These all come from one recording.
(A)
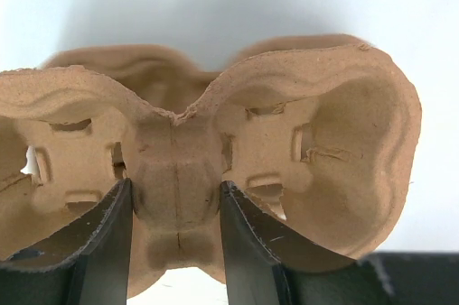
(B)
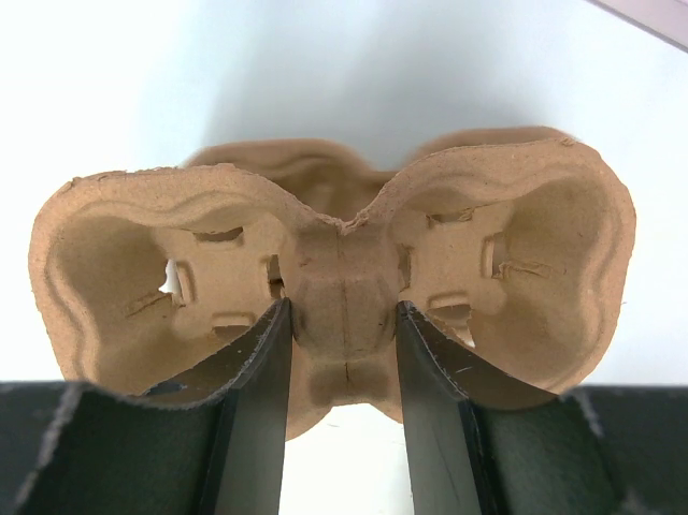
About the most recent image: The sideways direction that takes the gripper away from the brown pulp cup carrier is left.
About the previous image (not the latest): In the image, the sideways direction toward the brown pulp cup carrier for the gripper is right.
